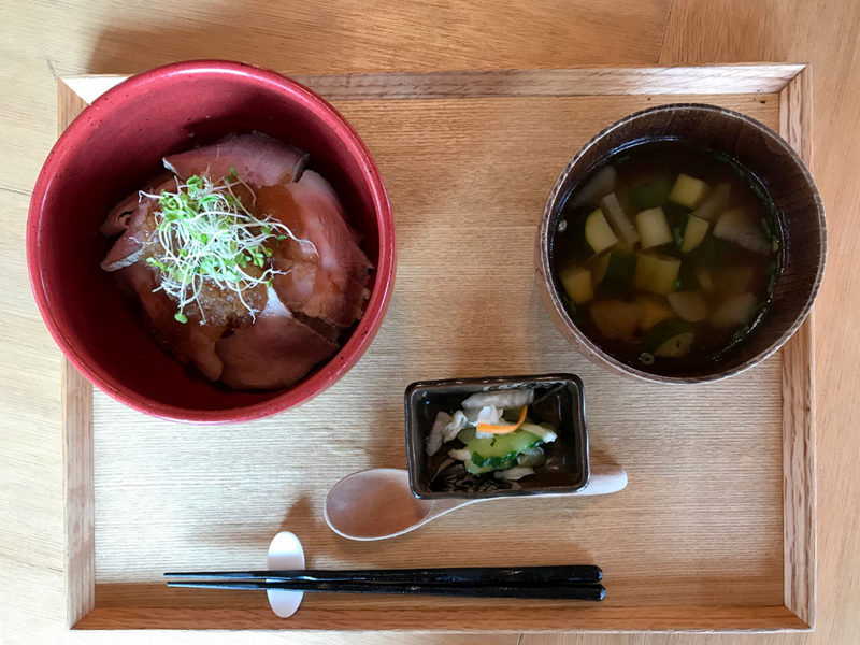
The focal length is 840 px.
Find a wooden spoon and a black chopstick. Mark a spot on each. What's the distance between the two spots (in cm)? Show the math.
Wooden spoon: pixel (405, 511), depth ≈ 43.3 cm
Black chopstick: pixel (419, 587), depth ≈ 42.9 cm
Offset across the image ≈ 3.9 cm
Depth offset = 43.3 - 42.9 = 0.4 cm
Straight-line distance = √(offset across the image² + depth offset²) = √(3.9² + 0.4²) = 3.9 cm
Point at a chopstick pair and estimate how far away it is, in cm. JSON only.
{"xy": [413, 581], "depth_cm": 43.0}
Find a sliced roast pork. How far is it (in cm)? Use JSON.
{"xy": [276, 307], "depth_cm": 39.1}
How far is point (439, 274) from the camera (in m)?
0.442
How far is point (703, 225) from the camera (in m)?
0.420
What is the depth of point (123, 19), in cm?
46.8
